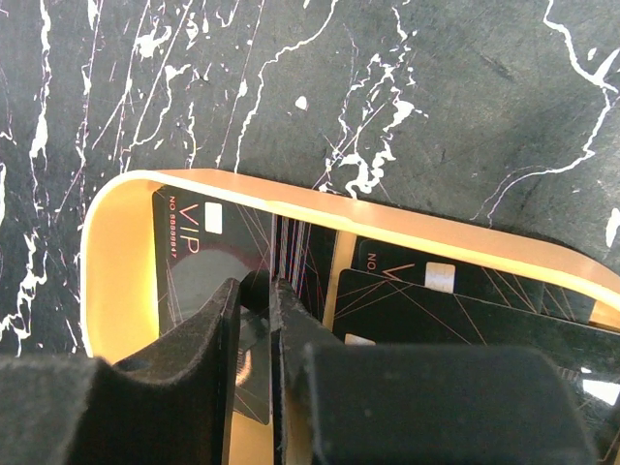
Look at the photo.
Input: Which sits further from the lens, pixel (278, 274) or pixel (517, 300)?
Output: pixel (278, 274)
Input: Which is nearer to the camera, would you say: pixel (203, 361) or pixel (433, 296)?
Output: pixel (203, 361)
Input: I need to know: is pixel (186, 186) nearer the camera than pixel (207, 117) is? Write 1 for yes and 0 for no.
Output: 1
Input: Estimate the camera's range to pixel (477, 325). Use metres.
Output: 0.131
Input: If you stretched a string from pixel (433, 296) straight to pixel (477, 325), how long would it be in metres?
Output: 0.015
